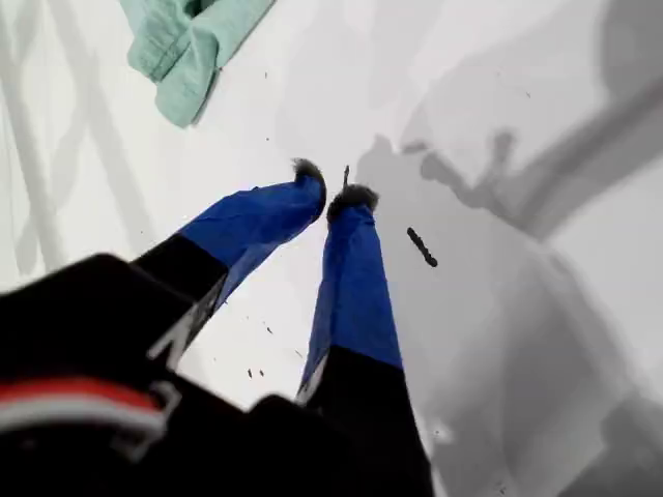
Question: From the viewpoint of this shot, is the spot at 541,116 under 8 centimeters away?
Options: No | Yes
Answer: No

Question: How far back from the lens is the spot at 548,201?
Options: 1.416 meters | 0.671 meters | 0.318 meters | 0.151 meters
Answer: 0.151 meters

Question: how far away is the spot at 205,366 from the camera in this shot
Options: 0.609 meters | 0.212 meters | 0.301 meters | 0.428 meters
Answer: 0.301 meters

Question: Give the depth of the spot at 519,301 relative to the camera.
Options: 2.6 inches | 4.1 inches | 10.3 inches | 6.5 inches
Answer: 6.5 inches

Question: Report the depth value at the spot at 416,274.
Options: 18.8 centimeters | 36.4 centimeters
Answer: 18.8 centimeters

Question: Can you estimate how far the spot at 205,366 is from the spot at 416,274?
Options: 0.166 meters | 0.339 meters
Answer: 0.166 meters

